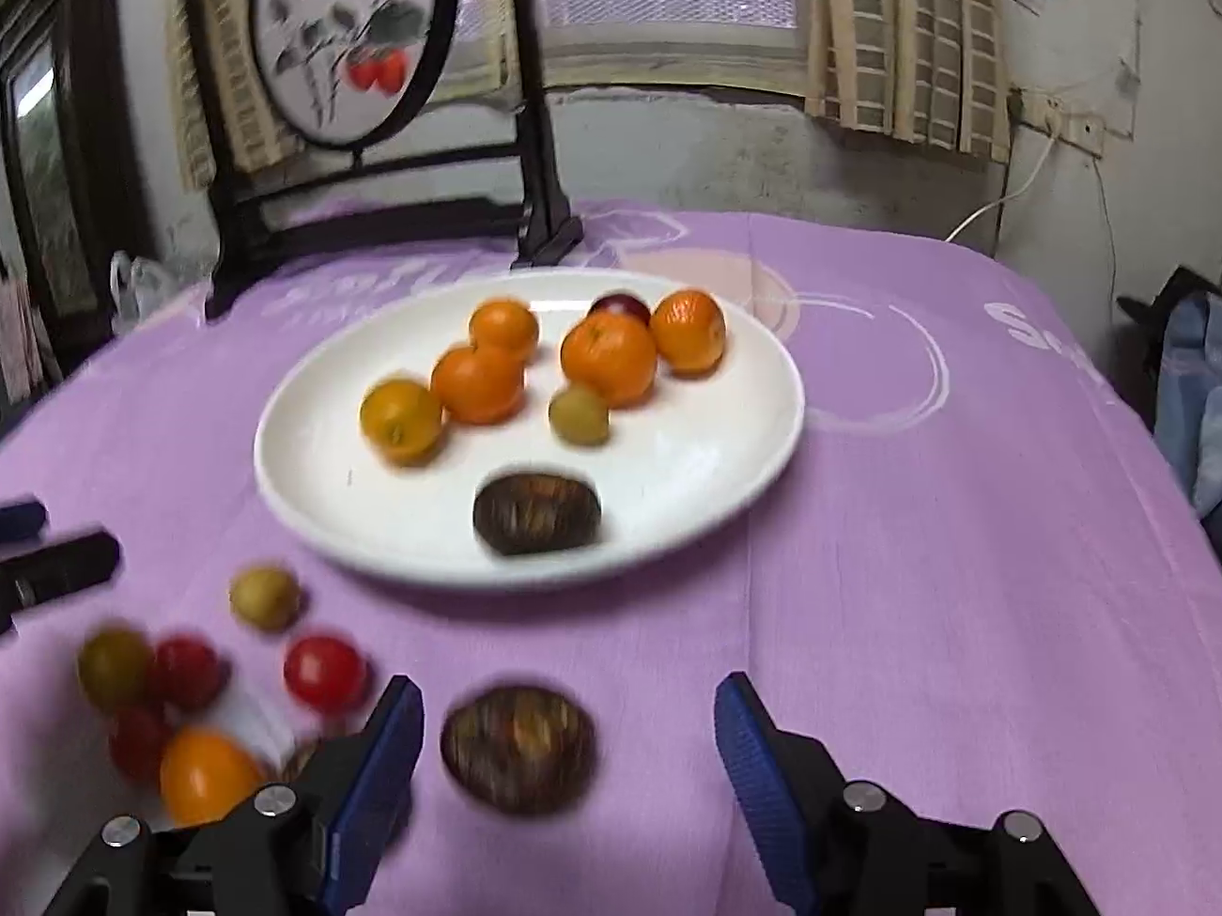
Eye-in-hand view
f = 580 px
### In a camera frame with z pointing forward, is the z-offset from the dark brown fruit at (520,749) to the orange fruit at (609,355) negative or positive?
positive

### After exchanging the positions of the dark brown fruit at (520,749) and the orange fruit at (609,355), would the camera see the orange fruit at (609,355) as the more distant of the two?
no

